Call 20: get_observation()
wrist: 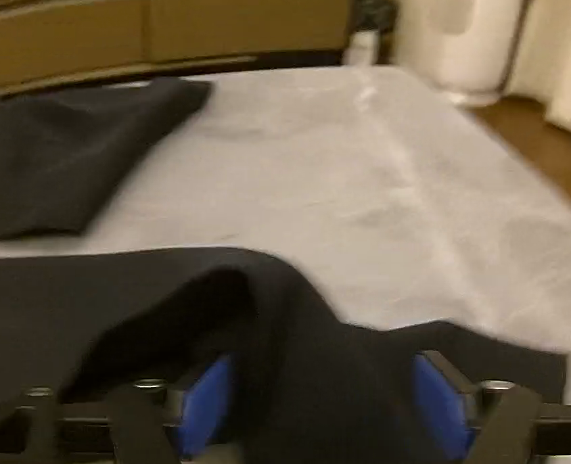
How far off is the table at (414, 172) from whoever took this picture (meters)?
around 0.376 m

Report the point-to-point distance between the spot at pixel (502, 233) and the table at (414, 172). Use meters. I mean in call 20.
around 0.085 m

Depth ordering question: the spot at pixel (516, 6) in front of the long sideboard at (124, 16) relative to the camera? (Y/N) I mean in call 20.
N

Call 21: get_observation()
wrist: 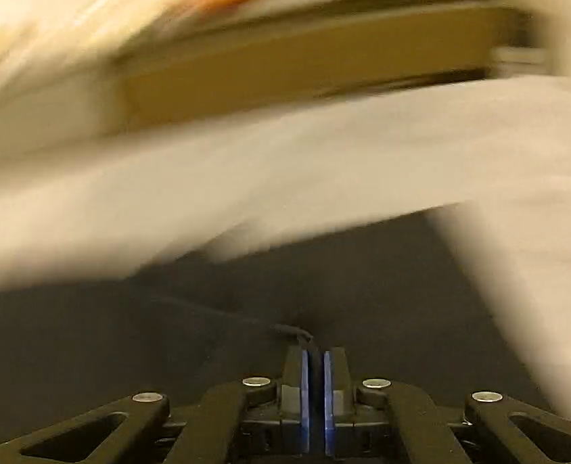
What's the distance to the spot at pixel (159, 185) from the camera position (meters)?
around 0.485 m

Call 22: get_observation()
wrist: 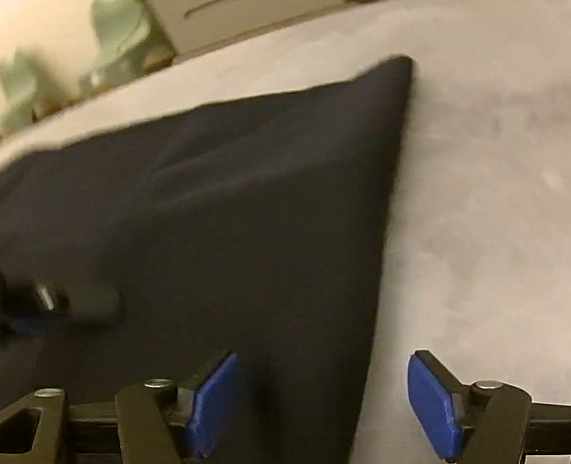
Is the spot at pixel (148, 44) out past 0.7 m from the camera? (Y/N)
Y

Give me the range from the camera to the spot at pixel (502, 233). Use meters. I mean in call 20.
around 0.324 m

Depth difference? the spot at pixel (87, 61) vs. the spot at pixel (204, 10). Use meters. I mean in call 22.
around 0.648 m

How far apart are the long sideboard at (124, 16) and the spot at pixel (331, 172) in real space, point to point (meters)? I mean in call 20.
around 1.056 m

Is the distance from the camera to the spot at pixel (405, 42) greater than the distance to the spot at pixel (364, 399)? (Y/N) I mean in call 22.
Y

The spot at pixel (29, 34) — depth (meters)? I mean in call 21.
around 1.585 m

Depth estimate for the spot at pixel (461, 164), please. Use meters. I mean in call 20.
around 0.391 m

